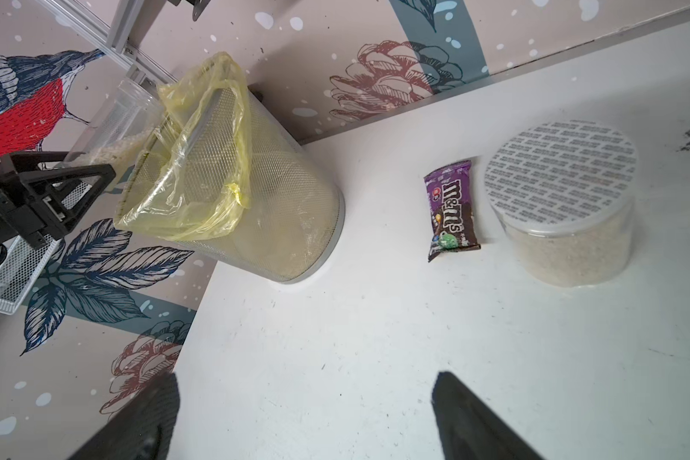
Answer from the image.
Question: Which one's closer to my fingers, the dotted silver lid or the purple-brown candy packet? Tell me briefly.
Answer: The answer is the dotted silver lid.

